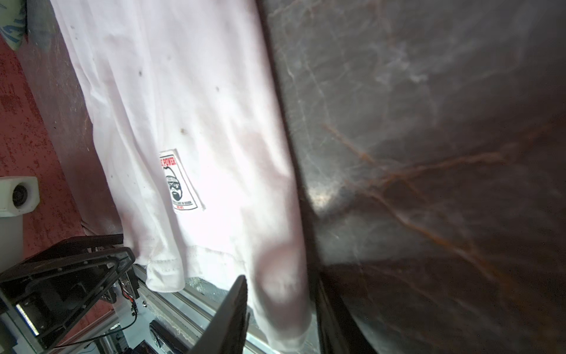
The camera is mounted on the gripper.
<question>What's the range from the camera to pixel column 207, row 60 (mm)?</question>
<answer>Approx. 85 mm</answer>
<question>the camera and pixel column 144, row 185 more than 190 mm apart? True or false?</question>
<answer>False</answer>
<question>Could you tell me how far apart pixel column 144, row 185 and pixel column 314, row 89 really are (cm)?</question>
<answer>Approx. 14.8 cm</answer>
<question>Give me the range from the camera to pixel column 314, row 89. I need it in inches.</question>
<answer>Approx. 2.8 in</answer>
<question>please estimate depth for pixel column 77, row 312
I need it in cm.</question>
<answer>Approx. 18.3 cm</answer>
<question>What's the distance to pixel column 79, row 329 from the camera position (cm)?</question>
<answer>Approx. 55.0 cm</answer>
